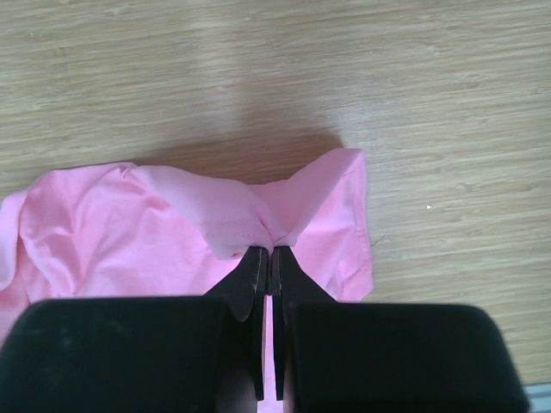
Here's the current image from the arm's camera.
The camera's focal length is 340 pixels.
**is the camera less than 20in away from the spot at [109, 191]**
Yes

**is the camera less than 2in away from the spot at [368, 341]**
Yes

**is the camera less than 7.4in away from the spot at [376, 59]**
No

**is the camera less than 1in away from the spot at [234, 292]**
No

